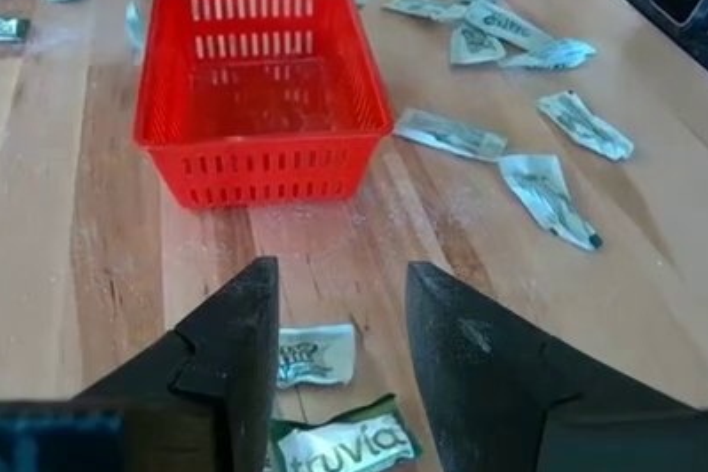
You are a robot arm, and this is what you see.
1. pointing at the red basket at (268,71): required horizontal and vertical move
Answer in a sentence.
Lining up the fingers on the red basket at (268,71) means moving them 31 millimetres to the left and 2 millimetres up.
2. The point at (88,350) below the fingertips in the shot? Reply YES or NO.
YES.
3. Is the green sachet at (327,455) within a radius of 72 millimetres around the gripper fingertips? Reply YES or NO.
NO
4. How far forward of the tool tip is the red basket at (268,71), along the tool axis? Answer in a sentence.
Along the gripper's pointing direction, the red basket at (268,71) lies ahead of the fingertips by 278 millimetres.
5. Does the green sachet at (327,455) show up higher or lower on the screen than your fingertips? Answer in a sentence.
In the image, the green sachet at (327,455) appears lower than the fingertips.
